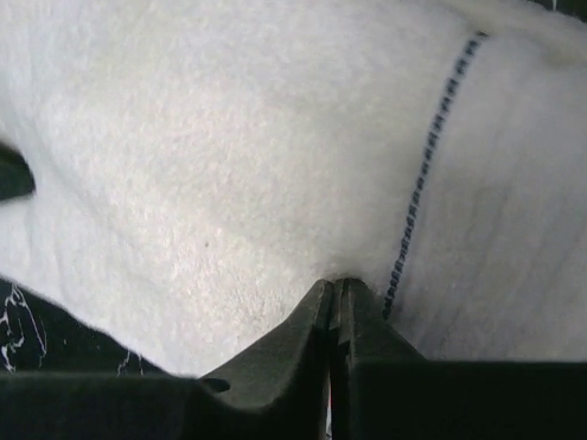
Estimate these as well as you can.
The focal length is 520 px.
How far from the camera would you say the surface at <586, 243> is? Looks like 10.5 centimeters.
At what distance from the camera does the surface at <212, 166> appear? It's roughly 15.2 centimeters from the lens.
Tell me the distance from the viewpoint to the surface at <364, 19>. About 11.5 centimeters.
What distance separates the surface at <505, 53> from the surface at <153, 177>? I get 10.8 centimeters.
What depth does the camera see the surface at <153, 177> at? It's about 16.4 centimeters away.
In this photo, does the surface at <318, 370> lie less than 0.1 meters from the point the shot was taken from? Yep.
